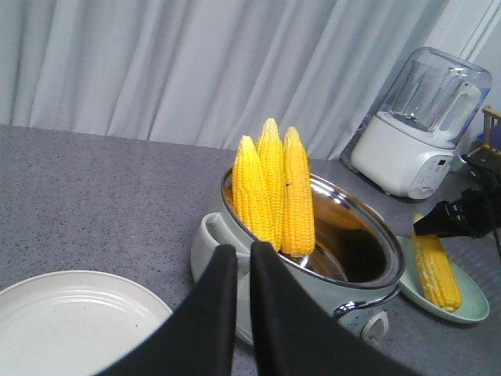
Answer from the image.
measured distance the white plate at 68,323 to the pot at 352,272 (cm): 34.8
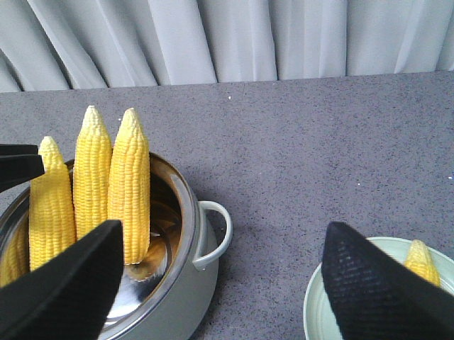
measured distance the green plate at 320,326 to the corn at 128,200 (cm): 25.6
